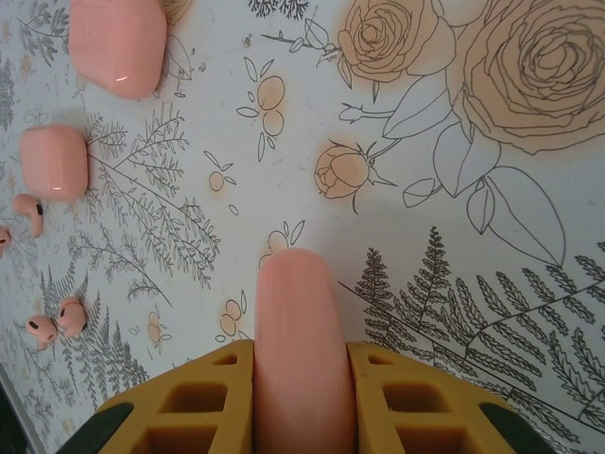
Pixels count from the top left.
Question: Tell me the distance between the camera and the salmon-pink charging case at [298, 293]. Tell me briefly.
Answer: 3.4 in, roughly.

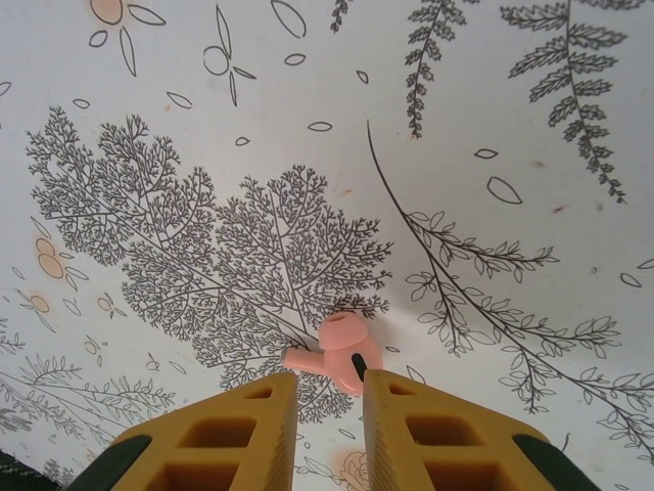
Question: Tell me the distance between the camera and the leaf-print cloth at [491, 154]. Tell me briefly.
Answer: 3.4 in, roughly.

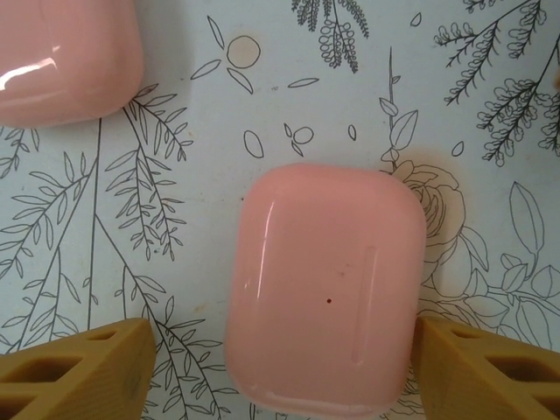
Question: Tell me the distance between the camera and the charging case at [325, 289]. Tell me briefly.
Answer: 2.9 in, roughly.

